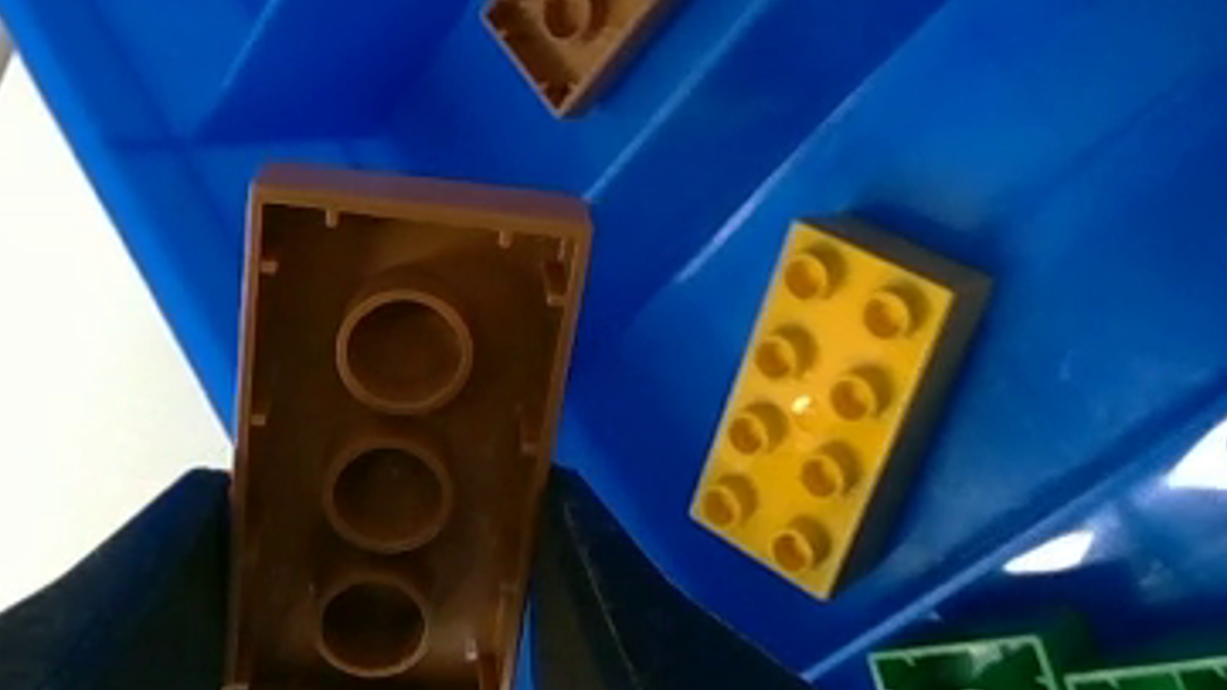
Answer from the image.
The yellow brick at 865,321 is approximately three centimetres in width.
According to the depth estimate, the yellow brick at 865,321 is twenty-three centimetres from the camera.
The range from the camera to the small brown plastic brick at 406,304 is thirteen centimetres.
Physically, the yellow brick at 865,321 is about six centimetres in length.
